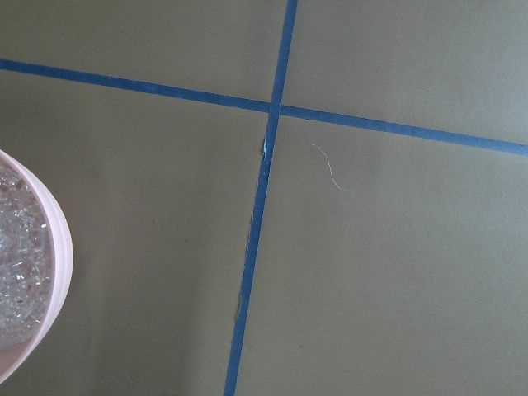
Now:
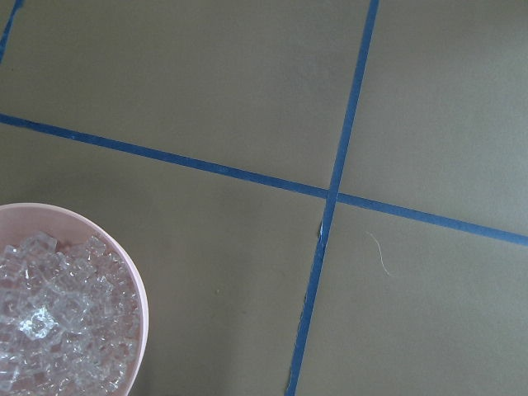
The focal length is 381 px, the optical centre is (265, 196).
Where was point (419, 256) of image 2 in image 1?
[371, 167]
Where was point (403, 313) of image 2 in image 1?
[356, 227]
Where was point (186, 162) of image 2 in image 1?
[109, 82]
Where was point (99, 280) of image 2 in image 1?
[16, 214]
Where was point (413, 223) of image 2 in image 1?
[364, 132]
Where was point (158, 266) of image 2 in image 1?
[88, 199]
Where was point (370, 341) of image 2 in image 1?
[323, 260]
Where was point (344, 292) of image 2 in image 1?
[293, 211]
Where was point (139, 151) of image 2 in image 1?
[54, 73]
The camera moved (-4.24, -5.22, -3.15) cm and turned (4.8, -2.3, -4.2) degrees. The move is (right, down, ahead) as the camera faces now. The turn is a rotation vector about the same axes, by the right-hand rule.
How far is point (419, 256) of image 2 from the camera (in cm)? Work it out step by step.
Same point in image 1: (371, 167)
Lens distortion: small
With the camera's turn undone = (371, 167) rotated by (-4.8, 2.3, 4.2) degrees = (388, 207)
Shift in y = 207 - 256 = -49 px
Pixels from centre = 207 - 196 = 11 px
Depth = (focal length × move down - pixels from centre × move ahead) / shift = (381 × (-5.22) - 11 × (-3.15)) / (-49) = (-1988.82 - (-34.65)) / (-49) = -1954.17 / (-49) = 39.9 cm
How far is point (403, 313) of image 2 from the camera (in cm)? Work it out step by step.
Same point in image 1: (356, 227)
Lens distortion: small
With the camera's turn undone = (356, 227) rotated by (-4.8, 2.3, 4.2) degrees = (370, 267)
Shift in y = 267 - 313 = -46 px
Pixels from centre = 267 - 196 = 71 px
Depth = (focal length × move down - pixels from centre × move ahead) / shift = (381 × (-5.22) - 71 × (-3.15)) / (-46) = (-1988.82 - (-223.65)) / (-46) = -1765.17 / (-46) = 38.4 cm
